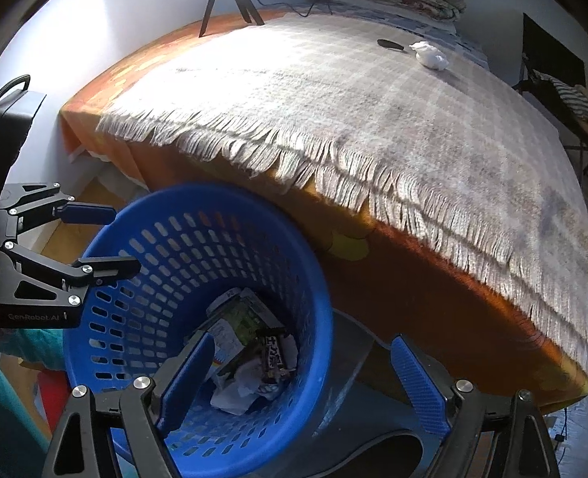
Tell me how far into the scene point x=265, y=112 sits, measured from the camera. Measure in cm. 17.1 centimetres
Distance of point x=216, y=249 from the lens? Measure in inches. 11.3 inches
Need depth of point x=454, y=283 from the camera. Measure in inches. 4.5 inches
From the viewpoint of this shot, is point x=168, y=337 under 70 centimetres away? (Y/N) Y
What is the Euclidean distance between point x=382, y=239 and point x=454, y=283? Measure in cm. 4.9 centimetres
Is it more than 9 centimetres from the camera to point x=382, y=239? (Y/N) Y
